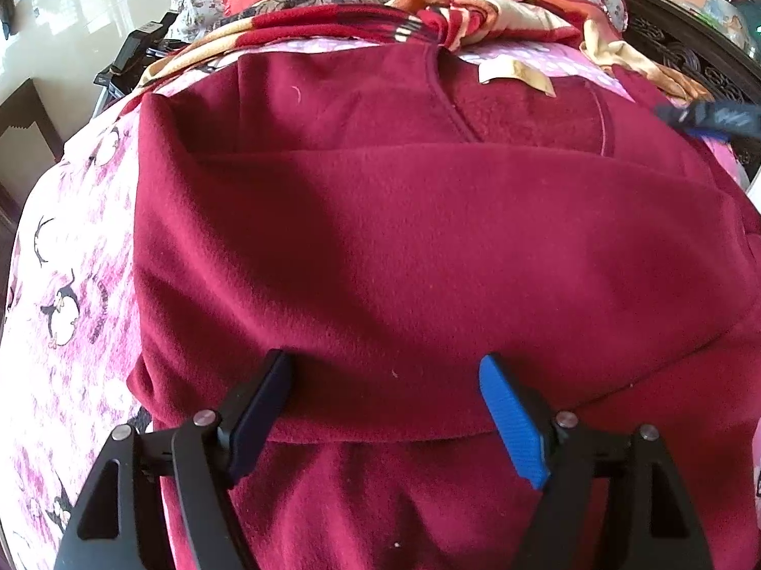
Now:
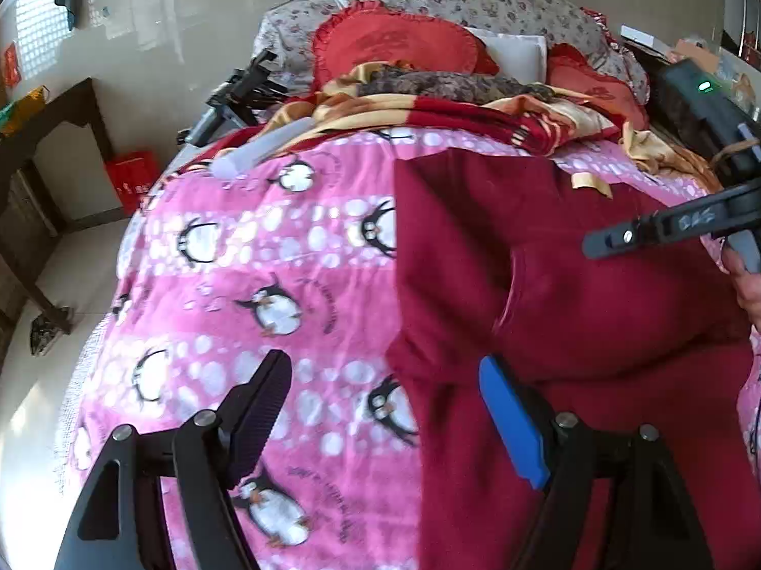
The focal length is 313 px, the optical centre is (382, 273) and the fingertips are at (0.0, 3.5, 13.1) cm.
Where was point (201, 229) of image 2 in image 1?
[46, 227]
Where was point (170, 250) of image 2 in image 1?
[30, 252]
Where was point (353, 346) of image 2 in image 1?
[114, 358]
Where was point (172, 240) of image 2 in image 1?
[31, 242]
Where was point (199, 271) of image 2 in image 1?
[42, 272]
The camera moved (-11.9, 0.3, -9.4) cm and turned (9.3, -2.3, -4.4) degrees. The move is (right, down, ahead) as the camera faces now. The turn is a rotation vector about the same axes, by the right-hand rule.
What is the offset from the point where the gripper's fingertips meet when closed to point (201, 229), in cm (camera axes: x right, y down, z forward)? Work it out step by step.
Same point in image 1: (46, 227)
Lens distortion: too large to triangulate
Depth ≈ 26.3 cm
Right of the camera ≈ -17.4 cm
Down from the camera ≈ -4.2 cm
Offset = (right, down, depth) - fingertips = (-17.4, -4.2, 26.3) - (0.0, 3.5, 13.1) = (-17.4, -7.7, 13.2) cm
Between the fingers? no
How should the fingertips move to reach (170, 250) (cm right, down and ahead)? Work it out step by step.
Same point in image 1: (30, 252)
Lens distortion: too large to triangulate
Depth ≈ 26.0 cm
Right of the camera ≈ -21.2 cm
Down from the camera ≈ -2.3 cm
Offset = (right, down, depth) - fingertips = (-21.2, -2.3, 26.0) - (0.0, 3.5, 13.1) = (-21.2, -5.8, 12.9) cm
Between the fingers? no
